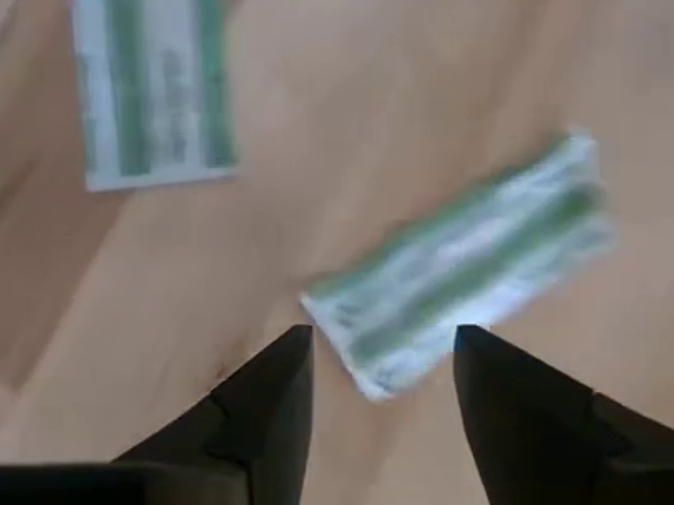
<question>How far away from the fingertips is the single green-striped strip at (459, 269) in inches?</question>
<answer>1.9</answer>
